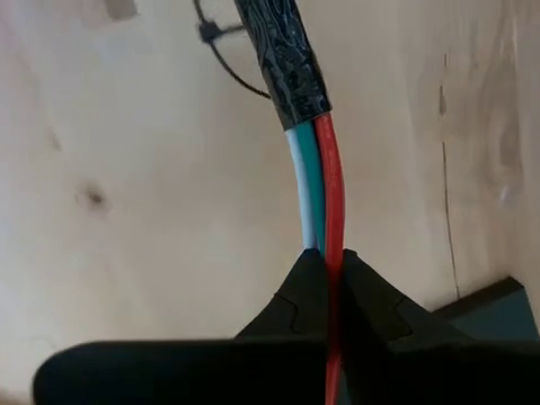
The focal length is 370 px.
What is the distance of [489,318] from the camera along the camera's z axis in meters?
0.159

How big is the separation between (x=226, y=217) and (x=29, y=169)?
0.077m

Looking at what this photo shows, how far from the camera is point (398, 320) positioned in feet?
0.207

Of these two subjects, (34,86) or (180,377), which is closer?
(180,377)

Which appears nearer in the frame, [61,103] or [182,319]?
[61,103]

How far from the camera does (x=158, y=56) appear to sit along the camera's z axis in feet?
0.450

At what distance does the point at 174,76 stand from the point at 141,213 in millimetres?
55

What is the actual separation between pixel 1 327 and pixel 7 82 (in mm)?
102

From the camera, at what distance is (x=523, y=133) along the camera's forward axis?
14.5cm

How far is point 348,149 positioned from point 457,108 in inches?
1.85

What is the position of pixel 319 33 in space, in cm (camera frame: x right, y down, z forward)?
(1.9, -6.3, 13.5)

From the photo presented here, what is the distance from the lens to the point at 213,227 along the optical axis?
15.4cm

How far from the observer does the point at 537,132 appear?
144 mm

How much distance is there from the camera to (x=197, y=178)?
14.9 cm

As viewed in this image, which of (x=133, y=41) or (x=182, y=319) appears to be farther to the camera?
(x=182, y=319)

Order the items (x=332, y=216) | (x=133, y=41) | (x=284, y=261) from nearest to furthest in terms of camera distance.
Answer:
(x=332, y=216), (x=133, y=41), (x=284, y=261)

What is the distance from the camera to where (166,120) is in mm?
143

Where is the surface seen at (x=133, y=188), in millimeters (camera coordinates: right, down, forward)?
(-54, -5, 149)

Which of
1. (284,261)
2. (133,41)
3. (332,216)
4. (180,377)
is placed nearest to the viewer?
(180,377)

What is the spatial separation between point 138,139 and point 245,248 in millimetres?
60

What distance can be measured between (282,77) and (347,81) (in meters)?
0.062

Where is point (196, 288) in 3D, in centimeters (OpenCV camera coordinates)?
(-3.1, 3.7, 16.0)

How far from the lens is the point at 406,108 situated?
0.142 metres
